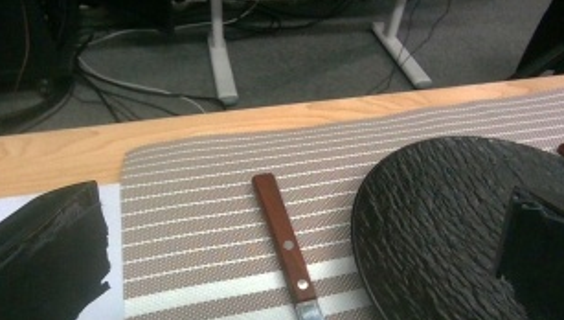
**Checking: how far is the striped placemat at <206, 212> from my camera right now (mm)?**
270

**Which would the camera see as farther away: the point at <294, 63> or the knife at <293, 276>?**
point at <294, 63>

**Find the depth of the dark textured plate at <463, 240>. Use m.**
0.256

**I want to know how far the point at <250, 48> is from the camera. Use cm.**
172.4

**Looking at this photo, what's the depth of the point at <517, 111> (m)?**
0.390

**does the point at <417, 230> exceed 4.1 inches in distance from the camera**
yep

